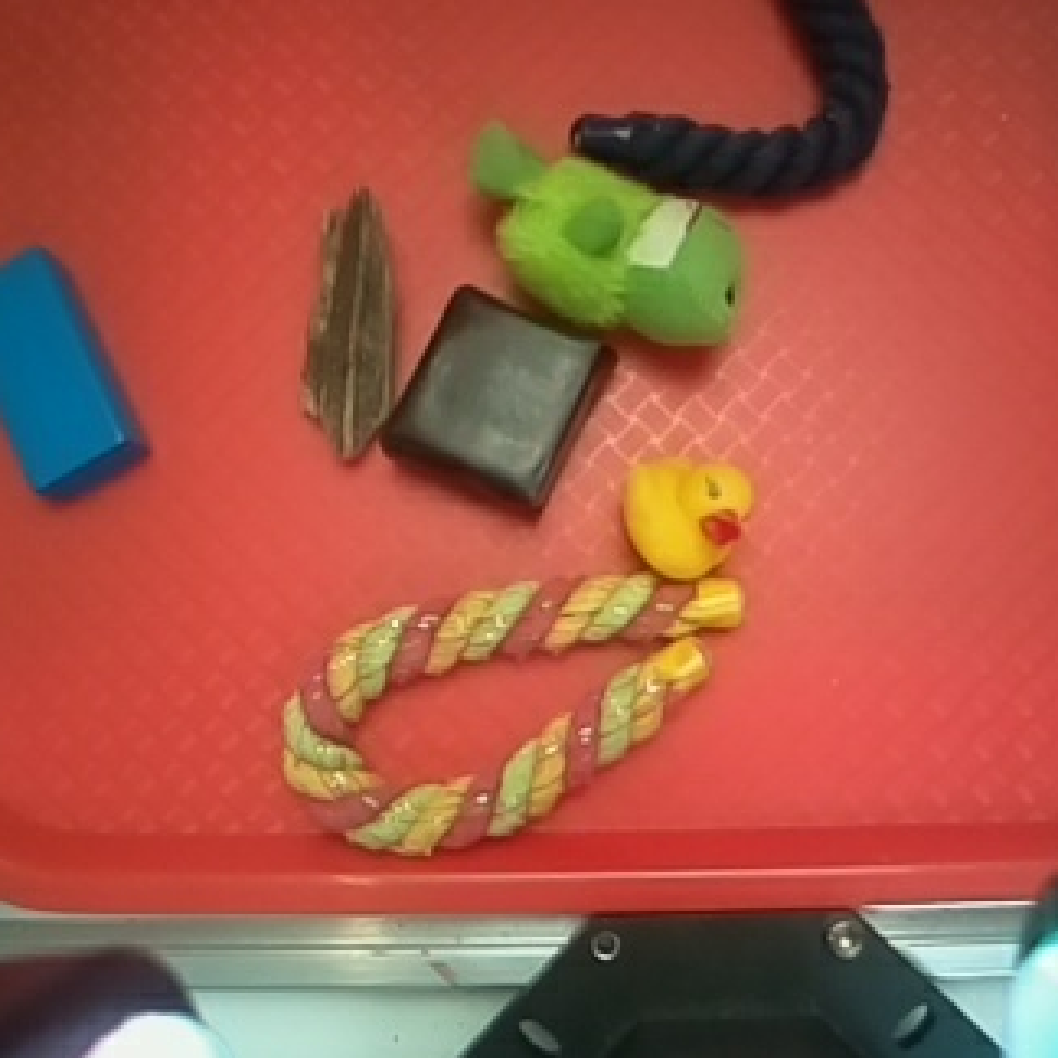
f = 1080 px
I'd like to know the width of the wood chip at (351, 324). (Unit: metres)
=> 0.023m.
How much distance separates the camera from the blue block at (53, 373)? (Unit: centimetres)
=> 26.9cm.
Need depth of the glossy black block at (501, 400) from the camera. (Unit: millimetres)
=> 264mm.
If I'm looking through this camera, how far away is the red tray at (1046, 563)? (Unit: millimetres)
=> 281mm.
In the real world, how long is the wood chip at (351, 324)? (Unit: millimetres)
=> 69mm.
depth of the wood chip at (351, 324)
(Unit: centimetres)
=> 27.8cm.
